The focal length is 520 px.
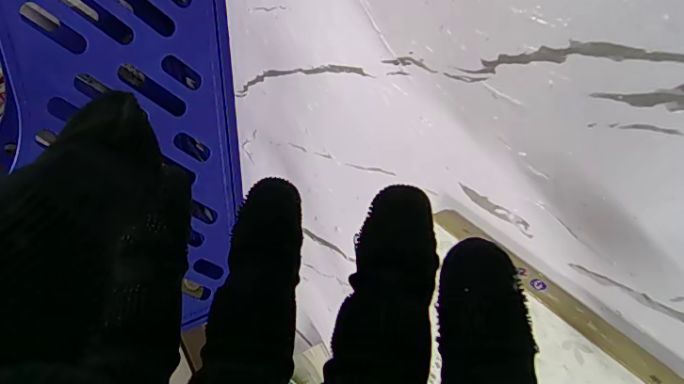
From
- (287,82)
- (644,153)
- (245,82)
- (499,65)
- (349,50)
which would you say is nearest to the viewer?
(644,153)

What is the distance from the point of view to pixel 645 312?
15.0 centimetres

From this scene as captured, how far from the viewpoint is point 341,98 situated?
222mm

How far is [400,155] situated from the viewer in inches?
8.04

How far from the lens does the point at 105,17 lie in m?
0.245

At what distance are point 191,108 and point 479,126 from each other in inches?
7.03

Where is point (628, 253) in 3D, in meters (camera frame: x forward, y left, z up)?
(0.148, -0.071, -0.015)

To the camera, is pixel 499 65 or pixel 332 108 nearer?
pixel 499 65

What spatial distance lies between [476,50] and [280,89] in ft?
0.393

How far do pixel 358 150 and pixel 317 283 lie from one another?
0.317 ft

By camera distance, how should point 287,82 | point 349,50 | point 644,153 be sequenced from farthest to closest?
1. point 287,82
2. point 349,50
3. point 644,153

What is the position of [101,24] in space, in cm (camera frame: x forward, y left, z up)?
(24.6, 12.4, 8.7)

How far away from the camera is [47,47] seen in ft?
0.761

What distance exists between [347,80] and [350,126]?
20mm

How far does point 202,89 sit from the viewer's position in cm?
29.1

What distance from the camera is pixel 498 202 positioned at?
0.175 meters

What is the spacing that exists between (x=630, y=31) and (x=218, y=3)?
0.677 ft

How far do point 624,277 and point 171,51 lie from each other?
0.227m

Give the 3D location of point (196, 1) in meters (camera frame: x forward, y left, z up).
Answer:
(0.268, 0.079, 0.104)

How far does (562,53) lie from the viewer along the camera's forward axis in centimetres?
14.4

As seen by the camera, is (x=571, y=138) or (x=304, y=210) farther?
(x=304, y=210)

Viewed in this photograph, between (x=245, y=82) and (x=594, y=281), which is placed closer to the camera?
(x=594, y=281)

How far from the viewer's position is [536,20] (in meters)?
0.146
